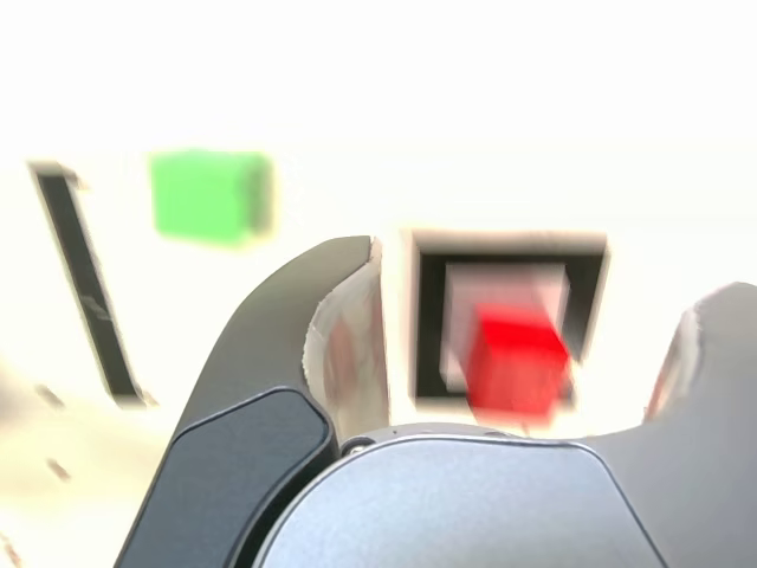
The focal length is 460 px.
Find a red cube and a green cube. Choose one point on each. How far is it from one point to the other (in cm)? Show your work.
Red cube: at (511, 361), depth ≈ 21.7 cm
Green cube: at (211, 195), depth ≈ 18.3 cm
Difference across the image ≈ 14.8 cm
Depth difference = 21.7 - 18.3 = 3.4 cm
Total distance = sqrt(difference across the image^2 + depth difference^2) = sqrt(14.8^2 + 3.4^2) = 15.2 cm
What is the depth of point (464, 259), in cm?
22.9
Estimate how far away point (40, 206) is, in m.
0.225
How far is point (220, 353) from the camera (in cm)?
8.1
